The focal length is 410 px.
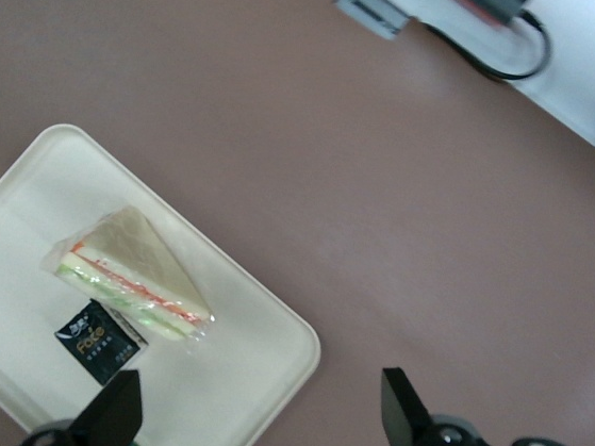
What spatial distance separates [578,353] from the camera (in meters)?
0.418

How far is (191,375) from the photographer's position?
1.364ft

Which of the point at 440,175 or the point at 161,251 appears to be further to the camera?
the point at 440,175

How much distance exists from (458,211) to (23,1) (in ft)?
1.745

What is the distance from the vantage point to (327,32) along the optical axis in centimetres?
45.1

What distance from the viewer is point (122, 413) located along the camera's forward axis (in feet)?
0.396

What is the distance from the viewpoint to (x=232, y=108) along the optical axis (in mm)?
443

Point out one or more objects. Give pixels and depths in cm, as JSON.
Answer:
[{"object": "tray", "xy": [233, 400], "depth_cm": 41.3}]

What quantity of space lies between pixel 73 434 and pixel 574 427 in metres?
0.483

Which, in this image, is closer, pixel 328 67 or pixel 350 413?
pixel 350 413

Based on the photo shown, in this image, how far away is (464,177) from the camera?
1.428 ft

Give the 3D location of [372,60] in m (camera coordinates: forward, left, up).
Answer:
(0.448, -0.081, 0.176)

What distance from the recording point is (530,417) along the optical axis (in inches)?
16.24

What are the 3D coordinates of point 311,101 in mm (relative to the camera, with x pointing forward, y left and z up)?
(444, -15, 130)

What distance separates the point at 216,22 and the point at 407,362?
417 millimetres

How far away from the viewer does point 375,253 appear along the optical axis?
429 millimetres

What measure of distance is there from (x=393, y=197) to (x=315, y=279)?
119mm
